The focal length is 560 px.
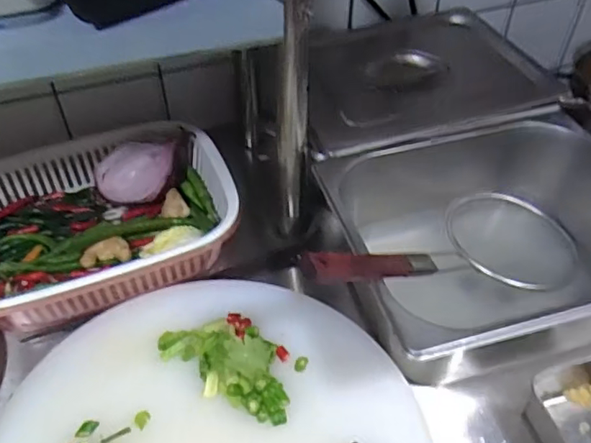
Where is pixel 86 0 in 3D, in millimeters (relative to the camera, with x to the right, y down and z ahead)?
(-163, -172, 428)

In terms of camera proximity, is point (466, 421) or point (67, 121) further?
point (67, 121)

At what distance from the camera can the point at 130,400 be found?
549mm

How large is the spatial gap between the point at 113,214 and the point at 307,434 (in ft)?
1.263

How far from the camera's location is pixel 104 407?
0.542m

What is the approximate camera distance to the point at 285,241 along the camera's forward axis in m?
0.705

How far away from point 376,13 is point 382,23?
0.018 metres

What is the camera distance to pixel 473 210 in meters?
0.710

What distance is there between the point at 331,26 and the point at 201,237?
0.376m

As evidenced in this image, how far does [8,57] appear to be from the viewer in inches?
17.17

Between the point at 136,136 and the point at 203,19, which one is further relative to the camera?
the point at 136,136

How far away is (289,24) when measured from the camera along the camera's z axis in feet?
1.628

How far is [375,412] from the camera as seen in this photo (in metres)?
0.531

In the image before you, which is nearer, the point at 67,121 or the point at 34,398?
the point at 34,398

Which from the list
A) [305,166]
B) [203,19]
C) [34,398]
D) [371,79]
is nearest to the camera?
[203,19]

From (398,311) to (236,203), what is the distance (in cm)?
24.6

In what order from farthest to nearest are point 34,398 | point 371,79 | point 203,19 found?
1. point 371,79
2. point 34,398
3. point 203,19

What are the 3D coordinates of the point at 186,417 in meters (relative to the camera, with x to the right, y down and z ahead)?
(-0.105, 0.190, 0.536)

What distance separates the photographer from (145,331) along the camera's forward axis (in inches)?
23.47

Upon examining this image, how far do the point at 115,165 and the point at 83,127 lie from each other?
146mm

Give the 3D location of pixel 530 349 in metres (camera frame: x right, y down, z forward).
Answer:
(0.243, 0.134, 0.591)

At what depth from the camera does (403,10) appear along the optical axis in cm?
77.9

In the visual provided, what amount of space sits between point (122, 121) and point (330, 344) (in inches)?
17.62
